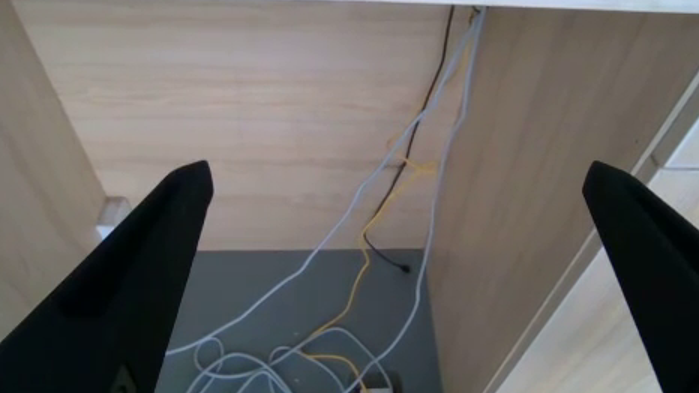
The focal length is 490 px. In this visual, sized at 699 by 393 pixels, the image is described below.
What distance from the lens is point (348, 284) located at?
1202mm

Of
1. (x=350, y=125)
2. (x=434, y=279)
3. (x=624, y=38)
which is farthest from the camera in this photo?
(x=434, y=279)

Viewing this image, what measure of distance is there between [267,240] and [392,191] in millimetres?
342

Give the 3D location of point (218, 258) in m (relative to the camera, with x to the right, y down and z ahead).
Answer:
(-0.318, 0.153, 1.243)

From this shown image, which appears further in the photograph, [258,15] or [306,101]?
[306,101]

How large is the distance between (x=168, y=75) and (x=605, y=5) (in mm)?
784

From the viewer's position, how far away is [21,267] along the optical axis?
2.656 feet

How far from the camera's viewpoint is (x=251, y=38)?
2.763ft

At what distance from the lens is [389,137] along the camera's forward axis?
0.99m

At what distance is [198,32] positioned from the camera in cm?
83.4

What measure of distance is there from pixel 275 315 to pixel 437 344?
368 mm

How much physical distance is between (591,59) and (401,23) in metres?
0.39

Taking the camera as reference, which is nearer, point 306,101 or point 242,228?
point 306,101

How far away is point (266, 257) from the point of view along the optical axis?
4.090 ft

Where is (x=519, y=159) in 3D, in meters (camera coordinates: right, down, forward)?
(0.224, -0.047, 0.658)

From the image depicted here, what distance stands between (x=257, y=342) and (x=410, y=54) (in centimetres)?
68.8

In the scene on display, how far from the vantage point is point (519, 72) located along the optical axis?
657 millimetres

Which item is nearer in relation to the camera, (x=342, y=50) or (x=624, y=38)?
(x=624, y=38)

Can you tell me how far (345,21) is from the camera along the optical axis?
81.7 cm

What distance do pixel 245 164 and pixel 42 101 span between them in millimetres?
365

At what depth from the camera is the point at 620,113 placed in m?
0.44

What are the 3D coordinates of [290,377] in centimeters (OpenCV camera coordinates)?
(-12.4, 38.2, 107.1)

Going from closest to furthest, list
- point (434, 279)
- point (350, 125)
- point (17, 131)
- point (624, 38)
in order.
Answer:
point (624, 38) < point (17, 131) < point (350, 125) < point (434, 279)
